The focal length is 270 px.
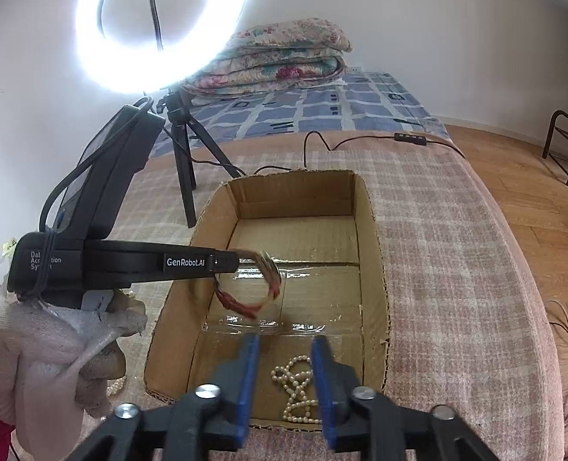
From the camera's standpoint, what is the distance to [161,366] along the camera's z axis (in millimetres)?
178

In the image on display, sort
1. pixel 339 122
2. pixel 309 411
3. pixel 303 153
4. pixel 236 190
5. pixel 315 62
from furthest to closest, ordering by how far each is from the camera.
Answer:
pixel 315 62
pixel 339 122
pixel 303 153
pixel 236 190
pixel 309 411

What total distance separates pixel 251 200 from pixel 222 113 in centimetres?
71.5

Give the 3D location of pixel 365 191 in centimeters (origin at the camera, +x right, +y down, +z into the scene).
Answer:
(8.4, -4.1, 26.7)

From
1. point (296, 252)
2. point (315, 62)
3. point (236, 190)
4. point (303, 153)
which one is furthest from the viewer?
point (315, 62)

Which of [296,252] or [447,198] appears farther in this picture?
[447,198]

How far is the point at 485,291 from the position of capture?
224 mm

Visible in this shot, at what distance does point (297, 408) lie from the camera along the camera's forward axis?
17.3cm

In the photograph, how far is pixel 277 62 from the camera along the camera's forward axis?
0.985 metres

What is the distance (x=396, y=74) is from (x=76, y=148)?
1.590 meters

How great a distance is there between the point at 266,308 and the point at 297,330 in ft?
0.129

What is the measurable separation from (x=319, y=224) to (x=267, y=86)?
3.201 feet

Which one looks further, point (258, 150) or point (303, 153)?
point (258, 150)

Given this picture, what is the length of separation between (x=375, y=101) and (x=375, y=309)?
832 mm

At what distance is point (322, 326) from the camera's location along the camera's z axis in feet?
0.755

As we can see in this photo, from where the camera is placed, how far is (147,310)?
0.925 feet

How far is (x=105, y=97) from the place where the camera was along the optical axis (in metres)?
0.693

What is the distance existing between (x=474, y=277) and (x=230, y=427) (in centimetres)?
28.8

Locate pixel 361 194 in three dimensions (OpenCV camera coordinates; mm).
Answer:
(83, -40, 280)

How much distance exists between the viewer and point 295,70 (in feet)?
3.282

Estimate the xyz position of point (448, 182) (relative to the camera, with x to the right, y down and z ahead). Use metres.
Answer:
(0.264, -0.087, 0.375)

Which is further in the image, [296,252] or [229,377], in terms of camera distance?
[296,252]

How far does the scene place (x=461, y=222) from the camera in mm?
301
